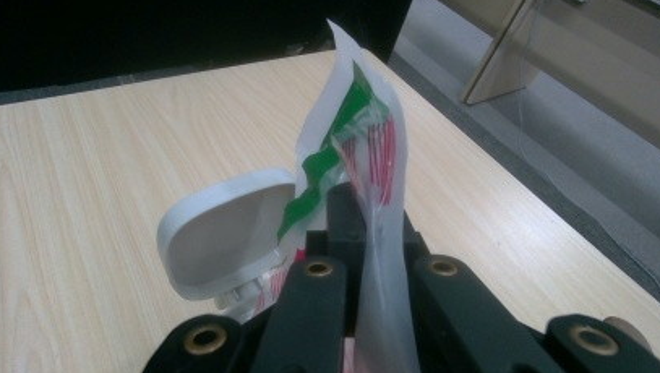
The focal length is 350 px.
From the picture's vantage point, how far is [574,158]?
69.49 inches

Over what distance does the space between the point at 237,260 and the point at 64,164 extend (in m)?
0.277

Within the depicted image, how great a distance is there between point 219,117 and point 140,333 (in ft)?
0.859

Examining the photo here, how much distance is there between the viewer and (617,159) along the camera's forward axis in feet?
6.031

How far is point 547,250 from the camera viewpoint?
41.1cm

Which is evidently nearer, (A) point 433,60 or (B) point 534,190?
(B) point 534,190

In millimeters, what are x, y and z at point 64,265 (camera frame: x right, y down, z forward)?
(-220, 65, 286)

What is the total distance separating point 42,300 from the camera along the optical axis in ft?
0.874

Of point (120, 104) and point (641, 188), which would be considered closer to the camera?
point (120, 104)

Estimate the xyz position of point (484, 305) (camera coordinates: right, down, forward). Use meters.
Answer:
(0.026, 0.020, 0.060)

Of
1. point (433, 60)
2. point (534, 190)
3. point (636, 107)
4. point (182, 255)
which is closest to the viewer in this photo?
point (182, 255)

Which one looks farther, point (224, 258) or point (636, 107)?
point (636, 107)

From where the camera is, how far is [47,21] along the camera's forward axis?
65.6 cm

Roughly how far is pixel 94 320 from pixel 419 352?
287 millimetres

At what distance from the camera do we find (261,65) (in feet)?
1.719

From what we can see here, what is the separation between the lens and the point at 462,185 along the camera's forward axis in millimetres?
452

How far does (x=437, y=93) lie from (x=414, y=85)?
127mm

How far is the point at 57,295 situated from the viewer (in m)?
0.271

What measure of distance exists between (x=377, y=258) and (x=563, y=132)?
2.224 m

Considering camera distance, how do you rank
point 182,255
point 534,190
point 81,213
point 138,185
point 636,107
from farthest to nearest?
point 534,190
point 636,107
point 138,185
point 81,213
point 182,255

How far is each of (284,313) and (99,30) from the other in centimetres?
87.0

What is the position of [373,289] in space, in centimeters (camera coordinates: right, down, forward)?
(0.9, 2.2, 7.5)

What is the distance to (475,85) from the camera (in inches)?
68.29
